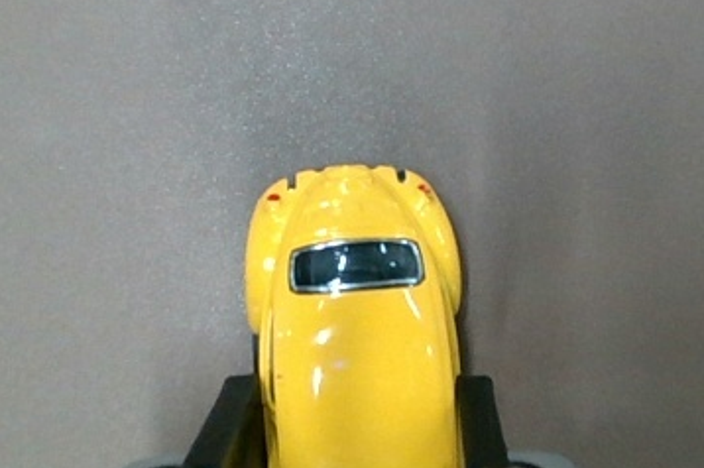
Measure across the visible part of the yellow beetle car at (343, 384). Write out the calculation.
Actual size: about 3.7 cm
Edges: (261, 386), (452, 383)
Size in pixels = sqrt((452 - 261)^2 + (386 - 383)^2) = 191 px
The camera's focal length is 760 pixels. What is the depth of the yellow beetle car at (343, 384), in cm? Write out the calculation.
Distance from the camera = focal length * actual size / size in pixels = 760 * 3.7 / 191 = 14.7 cm
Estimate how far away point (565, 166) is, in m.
0.183
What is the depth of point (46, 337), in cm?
18.1
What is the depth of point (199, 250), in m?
0.182
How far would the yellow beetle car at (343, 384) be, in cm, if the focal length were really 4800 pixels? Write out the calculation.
Distance from the camera = focal length * actual size / size in pixels = 4800 * 3.7 / 191 = 93.0 cm
